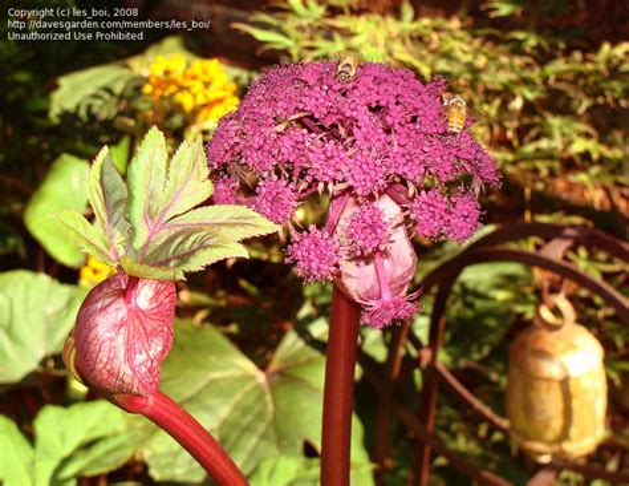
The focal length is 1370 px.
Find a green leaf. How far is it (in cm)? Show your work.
Pixel: (146, 186)
Opposite edges: (137, 251), (154, 128)
Apparent span = sqrt((154 - 137)**2 + (251 - 128)**2) = 124 px
Physical span ~ 4.5 cm
Distance from the camera = focal length * physical span / apparent span = 1370 * 4.5 / 124 = 49.7 cm
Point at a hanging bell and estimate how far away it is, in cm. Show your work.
Pixel: (556, 387)
Opposite edges: (555, 295), (558, 456)
Apparent span = sqrt((558 - 555)**2 + (456 - 295)**2) = 161 px
Physical span ~ 9.8 cm
Distance from the camera = focal length * physical span / apparent span = 1370 * 9.8 / 161 = 83.4 cm
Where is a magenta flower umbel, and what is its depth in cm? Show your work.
Pixel: (356, 170)
Opposite edges: (239, 106), (465, 239)
Apparent span = sqrt((465 - 239)**2 + (239 - 106)**2) = 262 px
Physical span ~ 9.6 cm
Distance from the camera = focal length * physical span / apparent span = 1370 * 9.6 / 262 = 50.2 cm
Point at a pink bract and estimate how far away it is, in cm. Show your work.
Pixel: (125, 335)
Opposite edges: (106, 393), (142, 279)
Apparent span = sqrt((142 - 106)**2 + (393 - 279)**2) = 120 px
Physical span ~ 4.2 cm
Distance from the camera = focal length * physical span / apparent span = 1370 * 4.2 / 120 = 48.0 cm
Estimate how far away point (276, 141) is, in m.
0.50
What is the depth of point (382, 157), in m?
0.49
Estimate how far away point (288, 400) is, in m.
1.00
